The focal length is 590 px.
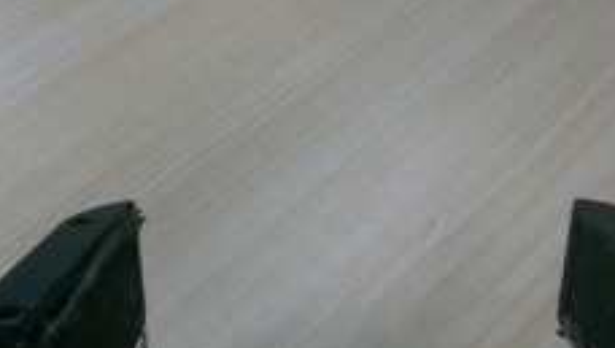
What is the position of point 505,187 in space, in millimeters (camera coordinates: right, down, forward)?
(51, 4, 151)

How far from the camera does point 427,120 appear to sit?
0.162 m

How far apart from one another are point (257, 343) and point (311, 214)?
0.115 feet

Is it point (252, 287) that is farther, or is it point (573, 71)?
point (573, 71)

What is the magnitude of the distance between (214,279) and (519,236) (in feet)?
0.245

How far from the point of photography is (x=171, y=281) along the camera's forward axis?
0.137 metres

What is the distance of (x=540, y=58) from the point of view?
0.174 meters

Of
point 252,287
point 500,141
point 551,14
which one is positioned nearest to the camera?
point 252,287

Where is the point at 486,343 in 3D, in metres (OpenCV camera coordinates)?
(0.040, 0.038, 0.129)

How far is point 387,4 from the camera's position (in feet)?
0.613

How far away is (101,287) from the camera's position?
0.081 m

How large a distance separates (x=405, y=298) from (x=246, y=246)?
40mm

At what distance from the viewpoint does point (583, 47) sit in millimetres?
176

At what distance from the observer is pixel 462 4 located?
18.7 centimetres

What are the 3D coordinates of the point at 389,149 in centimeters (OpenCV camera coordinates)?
(2.2, -0.6, 15.7)

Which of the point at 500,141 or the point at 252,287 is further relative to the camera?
the point at 500,141

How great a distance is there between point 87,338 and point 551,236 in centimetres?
11.1

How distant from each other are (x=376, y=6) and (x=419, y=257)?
3.40 inches

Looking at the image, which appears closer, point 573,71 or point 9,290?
point 9,290

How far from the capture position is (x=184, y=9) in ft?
0.610

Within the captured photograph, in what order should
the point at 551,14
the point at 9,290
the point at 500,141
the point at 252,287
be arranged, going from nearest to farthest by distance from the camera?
the point at 9,290 → the point at 252,287 → the point at 500,141 → the point at 551,14

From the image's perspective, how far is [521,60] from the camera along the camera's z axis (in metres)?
0.173

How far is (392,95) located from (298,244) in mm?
53
